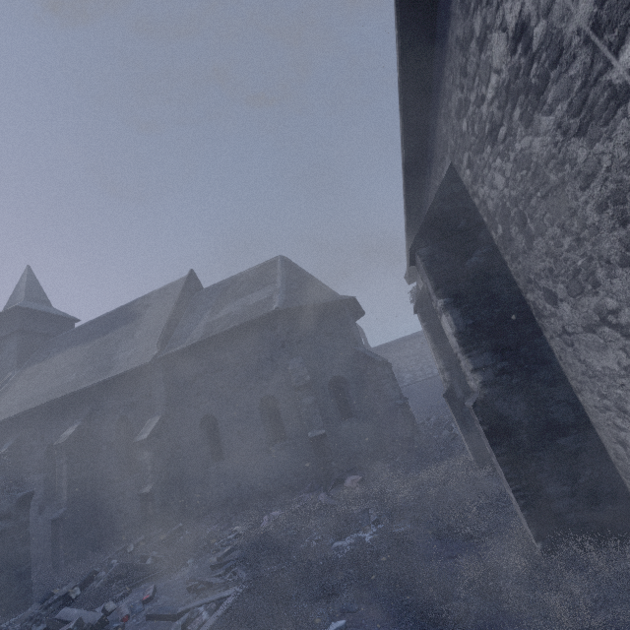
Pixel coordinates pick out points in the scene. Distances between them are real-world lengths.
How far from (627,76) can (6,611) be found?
50.6 feet

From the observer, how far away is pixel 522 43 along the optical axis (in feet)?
8.96

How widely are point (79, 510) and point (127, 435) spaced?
10.3ft

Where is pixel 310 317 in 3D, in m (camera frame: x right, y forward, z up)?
(-0.20, 14.10, -0.11)

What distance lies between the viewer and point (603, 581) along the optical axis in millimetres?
3162

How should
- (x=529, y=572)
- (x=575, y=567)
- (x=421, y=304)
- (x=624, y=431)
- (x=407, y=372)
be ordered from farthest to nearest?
1. (x=407, y=372)
2. (x=421, y=304)
3. (x=529, y=572)
4. (x=575, y=567)
5. (x=624, y=431)

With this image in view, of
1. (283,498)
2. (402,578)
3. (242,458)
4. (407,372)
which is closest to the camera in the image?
(402,578)

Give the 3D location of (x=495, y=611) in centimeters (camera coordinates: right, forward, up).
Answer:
(208, 363, -342)

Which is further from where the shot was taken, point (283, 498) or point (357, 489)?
point (283, 498)

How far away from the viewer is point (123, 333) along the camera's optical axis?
58.4 ft

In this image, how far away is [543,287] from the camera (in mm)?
3904

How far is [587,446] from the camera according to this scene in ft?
13.1

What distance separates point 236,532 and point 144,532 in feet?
13.4

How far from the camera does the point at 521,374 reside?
172 inches

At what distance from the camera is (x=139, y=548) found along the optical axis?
10.5 m

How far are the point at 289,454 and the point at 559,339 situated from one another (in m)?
10.5

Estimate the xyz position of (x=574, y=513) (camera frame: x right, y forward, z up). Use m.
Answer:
(3.21, 3.90, -2.46)

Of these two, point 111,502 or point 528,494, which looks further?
point 111,502

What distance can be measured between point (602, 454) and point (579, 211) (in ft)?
10.3

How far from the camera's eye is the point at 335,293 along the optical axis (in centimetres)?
1528

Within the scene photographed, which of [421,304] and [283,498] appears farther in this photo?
[283,498]

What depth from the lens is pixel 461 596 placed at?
3736 millimetres

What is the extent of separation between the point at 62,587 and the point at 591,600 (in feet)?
40.9
